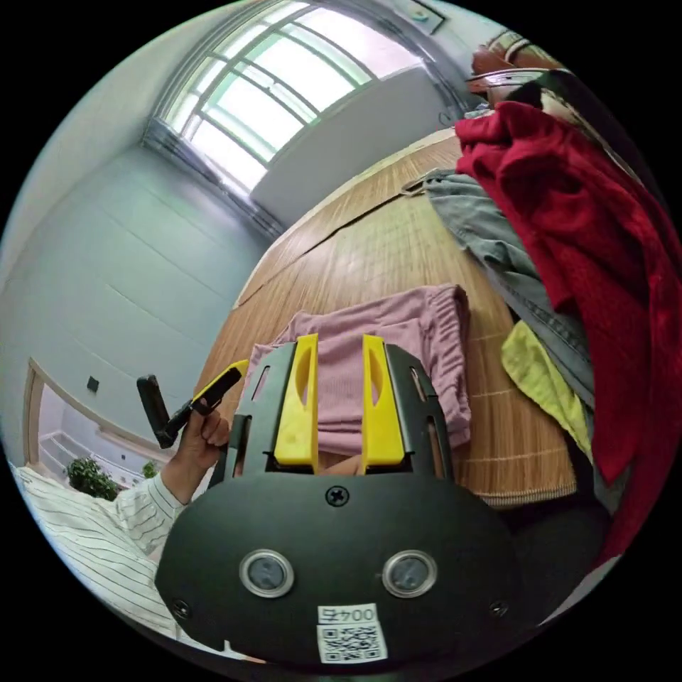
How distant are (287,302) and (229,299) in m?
1.81

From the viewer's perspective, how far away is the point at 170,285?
5.031 feet

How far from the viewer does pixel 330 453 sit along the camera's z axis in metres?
0.28

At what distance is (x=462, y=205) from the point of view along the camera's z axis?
242mm

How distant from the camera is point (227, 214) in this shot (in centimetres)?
213.3

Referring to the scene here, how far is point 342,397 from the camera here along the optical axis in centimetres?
29.9

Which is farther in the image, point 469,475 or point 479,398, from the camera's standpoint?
point 479,398

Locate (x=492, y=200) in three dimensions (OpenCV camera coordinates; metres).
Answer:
(0.212, -0.209, 0.189)

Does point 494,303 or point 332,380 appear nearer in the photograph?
point 494,303

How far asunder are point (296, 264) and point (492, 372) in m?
0.88

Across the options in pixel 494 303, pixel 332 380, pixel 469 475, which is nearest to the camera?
pixel 469 475

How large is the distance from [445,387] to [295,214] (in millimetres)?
2708

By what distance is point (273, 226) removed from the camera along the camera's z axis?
7.579 ft

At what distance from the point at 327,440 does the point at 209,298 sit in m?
2.28

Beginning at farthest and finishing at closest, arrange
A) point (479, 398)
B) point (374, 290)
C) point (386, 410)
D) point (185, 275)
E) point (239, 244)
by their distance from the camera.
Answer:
point (239, 244), point (185, 275), point (374, 290), point (479, 398), point (386, 410)

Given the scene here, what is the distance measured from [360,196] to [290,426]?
3.608ft

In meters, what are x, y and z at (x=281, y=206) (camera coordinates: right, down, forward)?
(-0.806, -1.781, 2.081)

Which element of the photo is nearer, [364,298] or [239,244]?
[364,298]

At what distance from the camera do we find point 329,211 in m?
1.05

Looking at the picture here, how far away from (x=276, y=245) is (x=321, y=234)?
0.97 m

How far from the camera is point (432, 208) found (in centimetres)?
42.8

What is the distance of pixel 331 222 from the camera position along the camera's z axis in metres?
0.88

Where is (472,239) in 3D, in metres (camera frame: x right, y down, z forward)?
(0.205, -0.172, 0.254)
